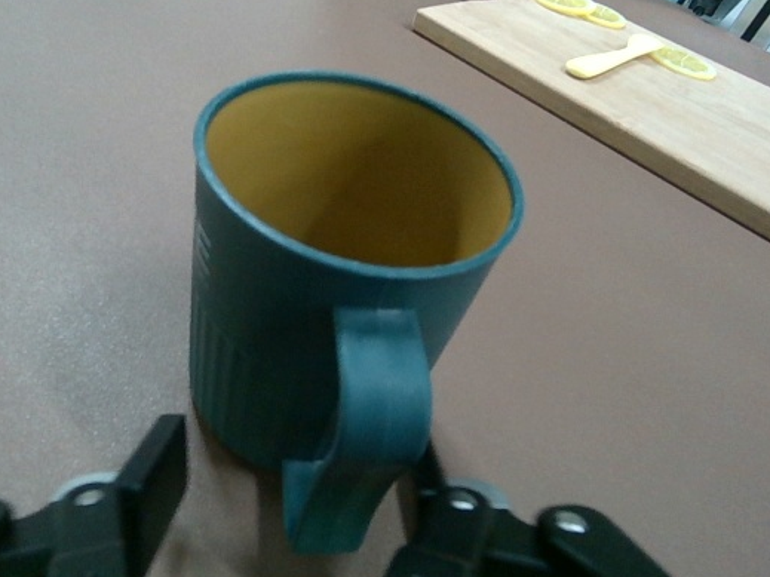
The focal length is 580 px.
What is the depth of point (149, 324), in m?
0.208
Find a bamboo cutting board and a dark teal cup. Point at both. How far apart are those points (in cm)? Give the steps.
Bamboo cutting board: at (720, 137), depth ~ 40.3 cm
Dark teal cup: at (358, 211), depth ~ 19.8 cm
Gap in the image plane ~ 27.5 cm
Depth gap = 40.3 - 19.8 = 20.5 cm
Straight-line distance = sqrt(gap in the image plane**2 + depth gap**2) = sqrt(27.5**2 + 20.5**2) = 34.3 cm
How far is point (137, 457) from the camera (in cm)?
13.3
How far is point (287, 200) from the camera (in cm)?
19.4
